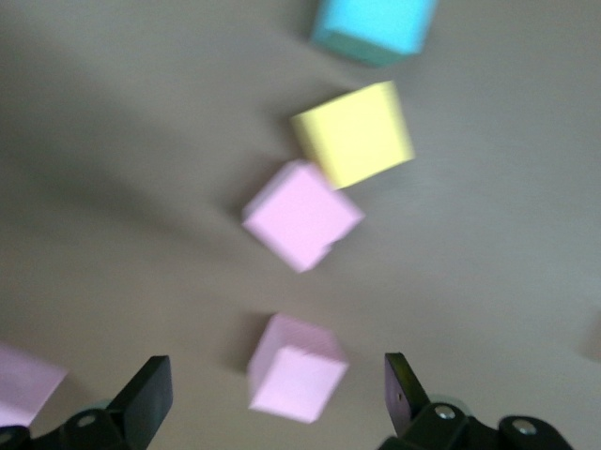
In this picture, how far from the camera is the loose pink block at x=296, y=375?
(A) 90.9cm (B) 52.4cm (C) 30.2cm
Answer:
(C)
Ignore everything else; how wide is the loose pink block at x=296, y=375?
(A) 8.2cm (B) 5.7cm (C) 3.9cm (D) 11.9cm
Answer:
(A)
